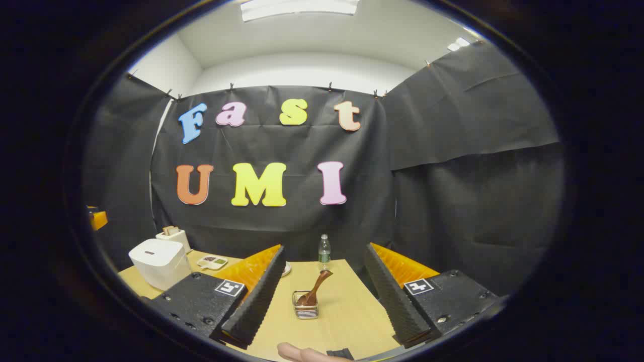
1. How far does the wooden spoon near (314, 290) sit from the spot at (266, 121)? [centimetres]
106.8
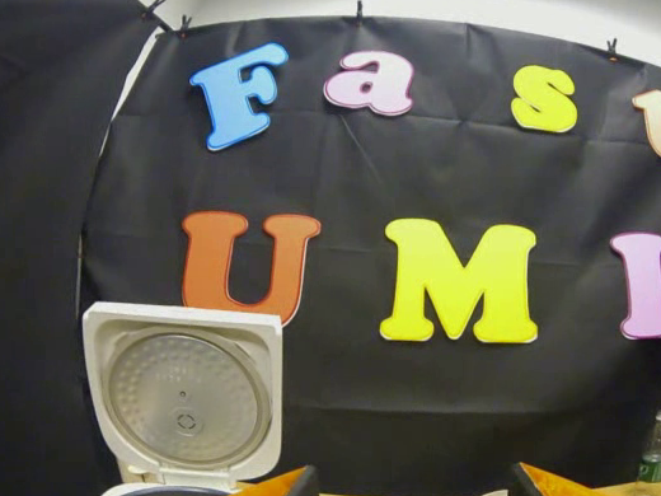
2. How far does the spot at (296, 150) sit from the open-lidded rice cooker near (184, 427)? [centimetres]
71.7
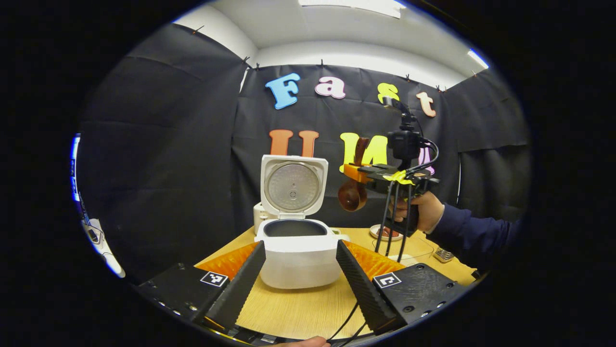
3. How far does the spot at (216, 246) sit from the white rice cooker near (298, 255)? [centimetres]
82.7
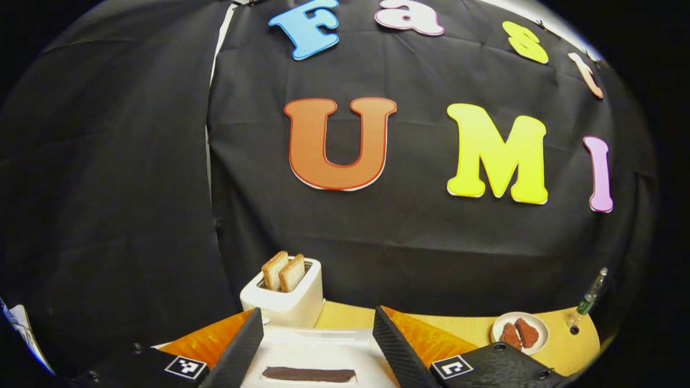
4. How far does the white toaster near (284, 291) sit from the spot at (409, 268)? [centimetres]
36.6
